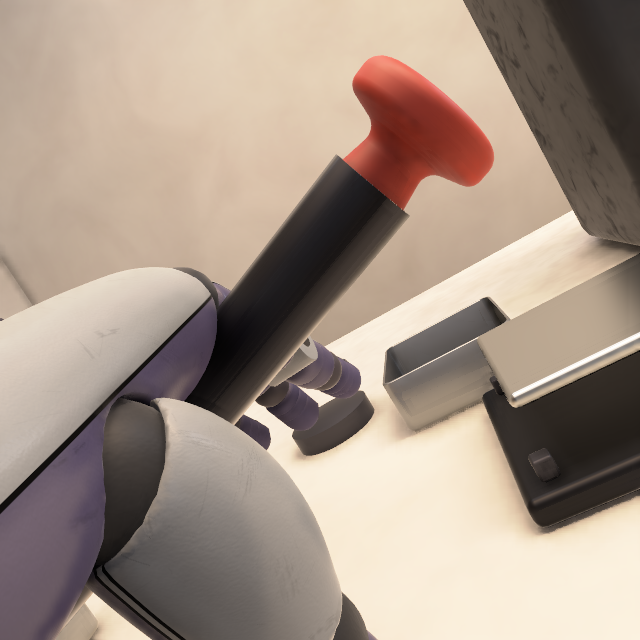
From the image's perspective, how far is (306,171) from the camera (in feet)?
6.58

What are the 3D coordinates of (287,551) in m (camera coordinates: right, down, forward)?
(-0.005, 0.036, 0.085)

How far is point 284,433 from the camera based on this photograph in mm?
756

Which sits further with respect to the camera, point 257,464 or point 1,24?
point 1,24

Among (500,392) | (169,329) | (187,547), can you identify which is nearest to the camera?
(187,547)

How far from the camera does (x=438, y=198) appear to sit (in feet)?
6.44

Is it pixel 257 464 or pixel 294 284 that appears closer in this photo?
pixel 257 464

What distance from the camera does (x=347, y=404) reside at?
0.62 m

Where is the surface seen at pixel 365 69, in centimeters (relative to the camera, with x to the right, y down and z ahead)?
(0.9, -5.1, 11.2)

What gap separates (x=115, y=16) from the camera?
1983 mm

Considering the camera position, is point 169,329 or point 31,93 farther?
point 31,93

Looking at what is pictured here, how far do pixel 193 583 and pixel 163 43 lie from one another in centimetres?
223.6

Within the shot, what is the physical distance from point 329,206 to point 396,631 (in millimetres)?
261

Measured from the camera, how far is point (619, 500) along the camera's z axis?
289 mm

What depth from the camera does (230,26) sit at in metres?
1.94

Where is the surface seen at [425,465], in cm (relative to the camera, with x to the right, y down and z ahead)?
(8.6, 11.8, 44.4)

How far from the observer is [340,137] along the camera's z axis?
77.31 inches

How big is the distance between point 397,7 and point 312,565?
208.8 cm

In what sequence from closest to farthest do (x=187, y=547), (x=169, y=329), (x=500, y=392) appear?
1. (x=187, y=547)
2. (x=169, y=329)
3. (x=500, y=392)

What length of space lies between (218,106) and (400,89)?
2.07 metres

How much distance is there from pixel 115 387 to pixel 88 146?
2297 mm

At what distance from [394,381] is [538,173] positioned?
1654 millimetres

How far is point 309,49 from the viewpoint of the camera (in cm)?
191.5
